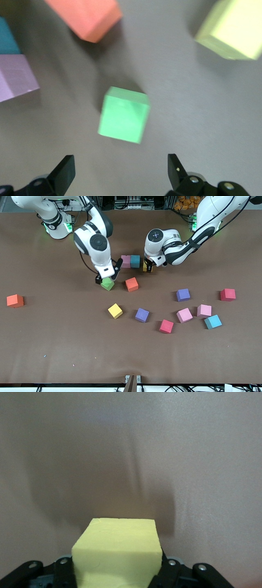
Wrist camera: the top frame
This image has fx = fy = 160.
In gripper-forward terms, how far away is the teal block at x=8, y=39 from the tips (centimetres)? I'd say 9.2cm.
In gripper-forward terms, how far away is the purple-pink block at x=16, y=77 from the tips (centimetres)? I'd say 7.2cm.
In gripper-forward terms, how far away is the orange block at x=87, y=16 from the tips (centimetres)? I'd say 3.8cm.
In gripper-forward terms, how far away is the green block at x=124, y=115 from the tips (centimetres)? I'd say 5.8cm.
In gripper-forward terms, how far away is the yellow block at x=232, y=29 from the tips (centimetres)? I'd say 3.3cm.
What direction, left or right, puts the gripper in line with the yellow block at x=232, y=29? Looks like right.
